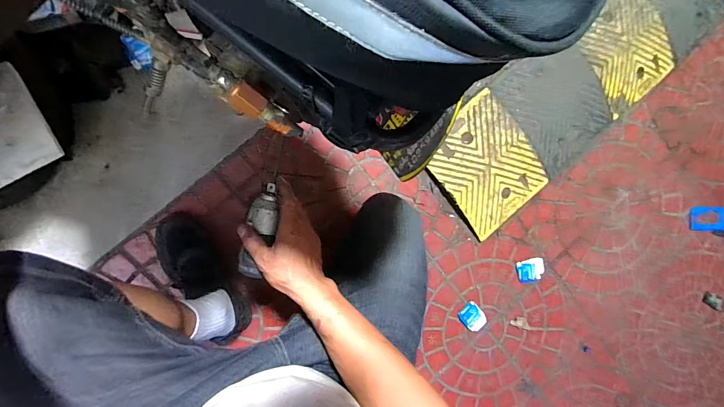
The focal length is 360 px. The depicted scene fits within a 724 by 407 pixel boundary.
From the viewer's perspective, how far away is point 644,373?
1.131 metres

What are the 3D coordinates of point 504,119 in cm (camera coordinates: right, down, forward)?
(34.8, -20.6, 88.5)

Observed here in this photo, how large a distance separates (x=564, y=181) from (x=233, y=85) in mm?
940

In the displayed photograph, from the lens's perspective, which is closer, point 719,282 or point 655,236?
point 655,236

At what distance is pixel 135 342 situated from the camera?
393 millimetres

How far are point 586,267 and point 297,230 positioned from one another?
35.36 inches

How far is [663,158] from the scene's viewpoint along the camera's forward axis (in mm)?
1066

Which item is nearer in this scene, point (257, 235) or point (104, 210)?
point (257, 235)

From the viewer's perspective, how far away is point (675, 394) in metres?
1.165

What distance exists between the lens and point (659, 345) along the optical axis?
44.38 inches

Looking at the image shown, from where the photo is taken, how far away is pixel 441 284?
0.911 m

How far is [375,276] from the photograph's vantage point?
58.2 cm

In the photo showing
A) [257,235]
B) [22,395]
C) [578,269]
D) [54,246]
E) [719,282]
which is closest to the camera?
[22,395]

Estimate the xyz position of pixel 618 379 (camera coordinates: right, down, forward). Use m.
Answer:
(0.785, 0.539, 1.093)

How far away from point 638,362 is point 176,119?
4.835 ft

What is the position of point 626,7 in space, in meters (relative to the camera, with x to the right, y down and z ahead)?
(0.689, -0.508, 0.950)

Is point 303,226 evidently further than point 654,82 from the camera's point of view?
No

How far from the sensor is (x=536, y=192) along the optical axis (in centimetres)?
93.3

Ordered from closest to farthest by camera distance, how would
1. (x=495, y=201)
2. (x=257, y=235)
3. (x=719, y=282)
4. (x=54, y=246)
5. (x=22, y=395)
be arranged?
(x=22, y=395)
(x=257, y=235)
(x=54, y=246)
(x=495, y=201)
(x=719, y=282)

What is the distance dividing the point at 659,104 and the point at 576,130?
1.008 ft

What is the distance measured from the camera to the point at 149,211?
29.22 inches

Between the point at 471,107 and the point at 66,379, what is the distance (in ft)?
2.852

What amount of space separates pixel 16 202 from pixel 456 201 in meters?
0.914
